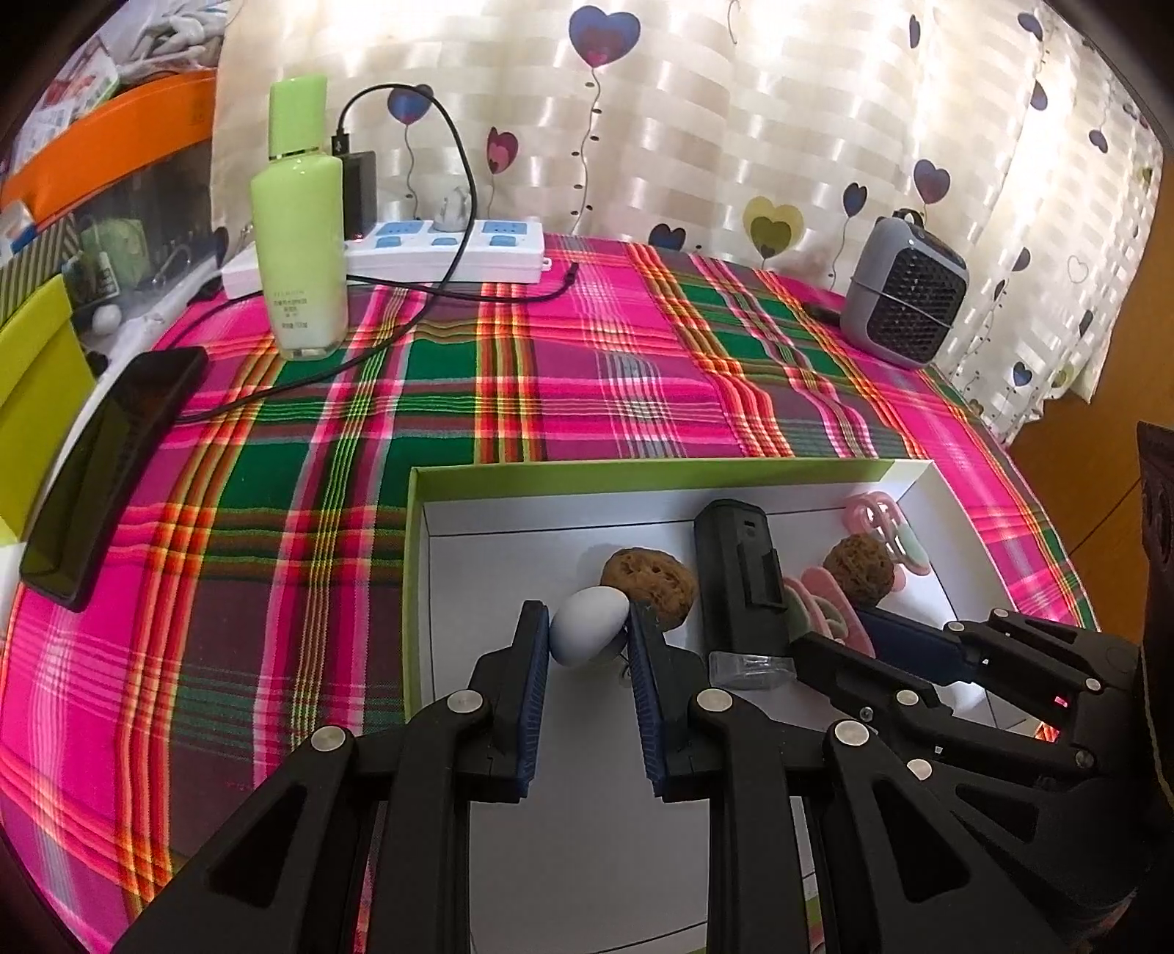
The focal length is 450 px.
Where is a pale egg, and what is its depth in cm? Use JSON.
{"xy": [588, 624], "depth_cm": 11.4}
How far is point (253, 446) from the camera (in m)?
0.163
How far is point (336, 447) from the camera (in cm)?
17.1
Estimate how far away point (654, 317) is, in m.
0.290
